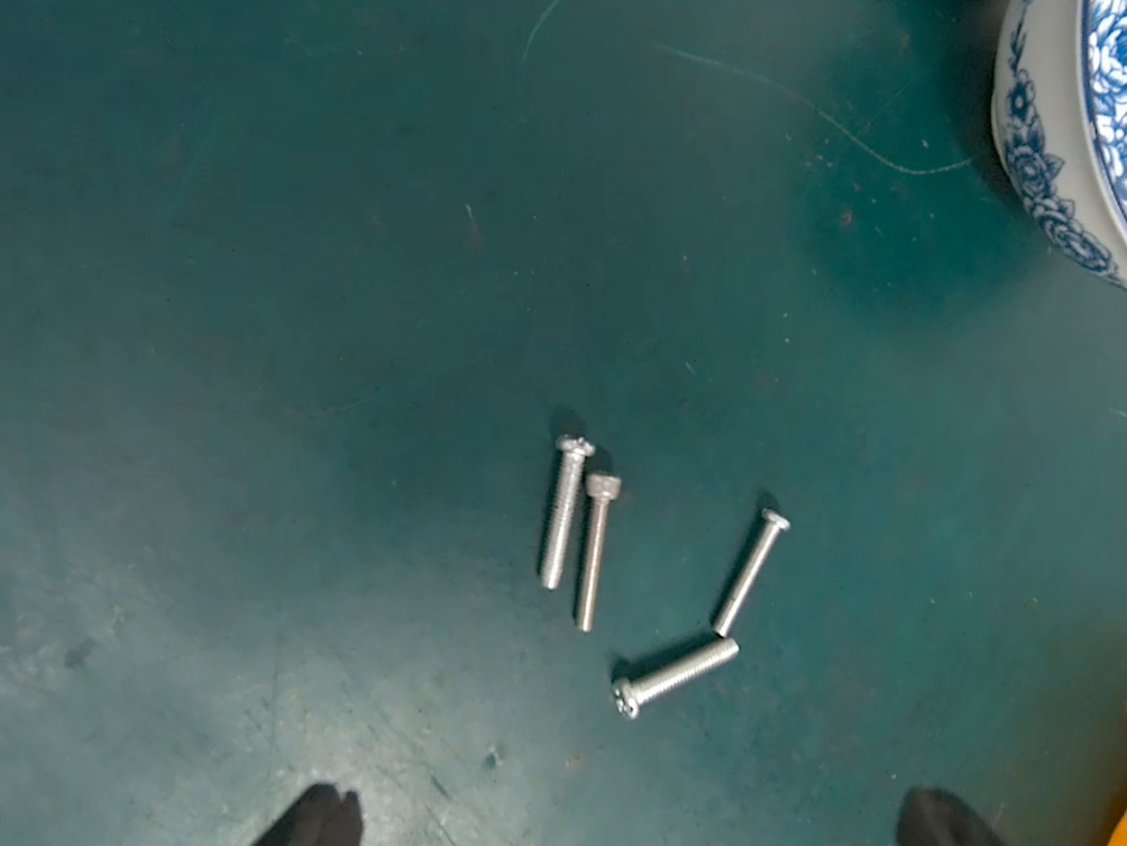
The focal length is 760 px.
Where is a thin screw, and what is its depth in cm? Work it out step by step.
Position in the image: (638, 689)
Endpoints: (614, 706), (727, 638)
Size in pixels = sqrt((727 - 614)^2 + (706 - 638)^2) = 132 px
Real size ≈ 3.2 cm
Depth = focal length * real size / size in pixels = 760 * 3.2 / 132 = 18.4 cm
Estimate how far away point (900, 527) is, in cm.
21.2
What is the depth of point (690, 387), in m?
0.189
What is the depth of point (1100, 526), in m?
0.240
